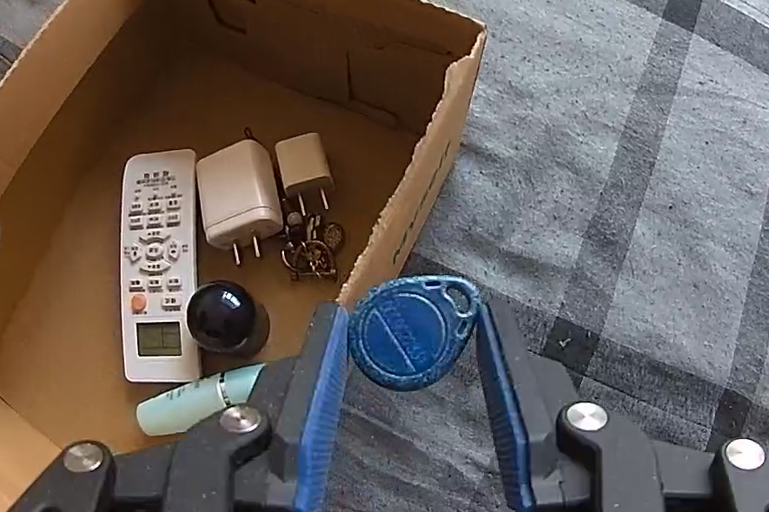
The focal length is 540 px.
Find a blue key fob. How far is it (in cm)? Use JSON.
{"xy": [411, 346], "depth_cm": 11.7}
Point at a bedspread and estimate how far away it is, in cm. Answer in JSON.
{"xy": [685, 29], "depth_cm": 36.3}
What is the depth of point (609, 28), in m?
0.36
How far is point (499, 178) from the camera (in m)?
0.31
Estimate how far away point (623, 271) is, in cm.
29.2
